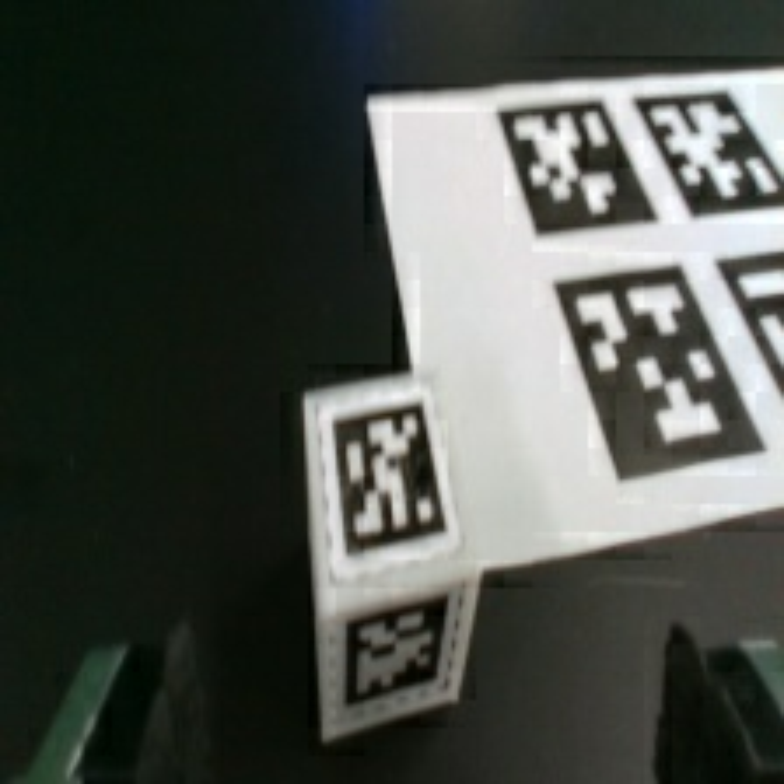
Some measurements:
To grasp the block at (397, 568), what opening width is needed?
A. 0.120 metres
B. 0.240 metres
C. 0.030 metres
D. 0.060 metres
C
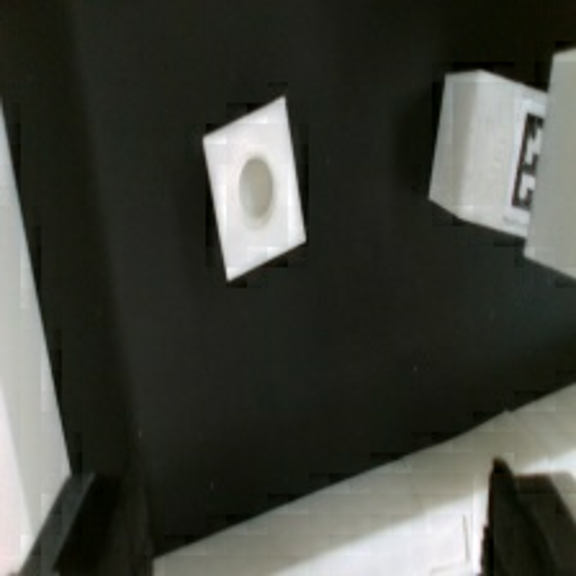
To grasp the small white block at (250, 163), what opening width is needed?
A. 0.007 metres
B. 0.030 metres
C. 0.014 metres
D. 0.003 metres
B
